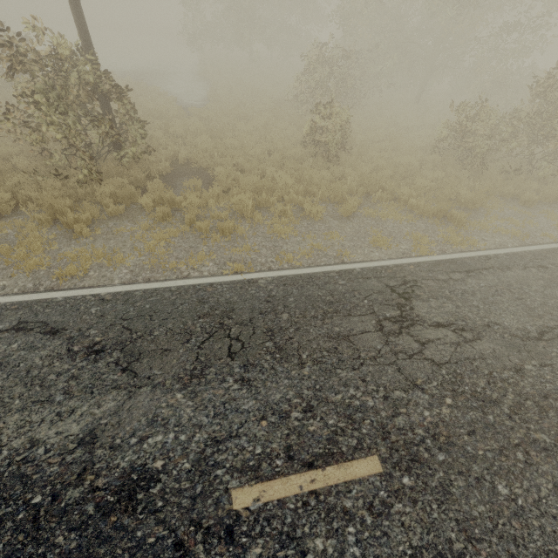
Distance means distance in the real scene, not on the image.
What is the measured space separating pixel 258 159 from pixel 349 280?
24.4 feet

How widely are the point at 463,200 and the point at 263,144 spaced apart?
303 inches

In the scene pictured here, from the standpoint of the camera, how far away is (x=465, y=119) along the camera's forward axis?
10.2 metres

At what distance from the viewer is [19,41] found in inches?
240

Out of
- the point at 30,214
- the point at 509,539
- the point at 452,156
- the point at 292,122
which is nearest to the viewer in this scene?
the point at 509,539

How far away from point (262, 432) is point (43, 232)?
22.3 ft

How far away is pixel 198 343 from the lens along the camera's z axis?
4453 mm

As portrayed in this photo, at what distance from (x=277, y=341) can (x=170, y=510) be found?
2.43 metres

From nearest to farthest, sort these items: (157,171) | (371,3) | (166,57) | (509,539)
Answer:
(509,539), (157,171), (371,3), (166,57)

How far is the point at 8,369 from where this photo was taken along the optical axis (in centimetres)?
395

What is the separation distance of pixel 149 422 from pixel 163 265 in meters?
3.29

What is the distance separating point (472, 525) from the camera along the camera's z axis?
3006 millimetres

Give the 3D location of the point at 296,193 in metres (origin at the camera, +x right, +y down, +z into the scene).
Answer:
(0.53, -2.67, 8.67)

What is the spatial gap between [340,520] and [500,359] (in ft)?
11.8

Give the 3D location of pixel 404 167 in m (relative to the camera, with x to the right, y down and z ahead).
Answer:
(4.62, -4.08, 10.23)

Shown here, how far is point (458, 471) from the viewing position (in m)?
3.36

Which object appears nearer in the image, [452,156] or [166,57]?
[452,156]

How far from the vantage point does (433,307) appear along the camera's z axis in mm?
5367

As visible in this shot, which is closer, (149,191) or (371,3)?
(149,191)

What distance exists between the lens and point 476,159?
10.7 metres

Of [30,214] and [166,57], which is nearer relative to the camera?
[30,214]

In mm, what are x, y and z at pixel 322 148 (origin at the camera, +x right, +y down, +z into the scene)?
(1712, -5172, 11070)

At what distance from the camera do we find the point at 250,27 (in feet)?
69.6
